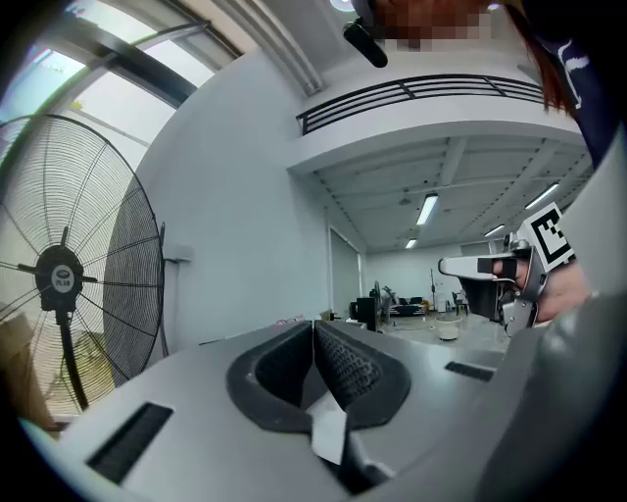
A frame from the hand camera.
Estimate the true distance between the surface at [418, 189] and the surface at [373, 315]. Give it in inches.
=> approx. 121.8 in
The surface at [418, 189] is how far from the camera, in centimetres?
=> approx. 246.4 cm
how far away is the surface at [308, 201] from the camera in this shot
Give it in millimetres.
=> approx. 2210 mm
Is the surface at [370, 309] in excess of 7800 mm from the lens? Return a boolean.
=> false
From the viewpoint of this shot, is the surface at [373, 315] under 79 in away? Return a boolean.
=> false
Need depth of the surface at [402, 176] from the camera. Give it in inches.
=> approx. 87.3 in
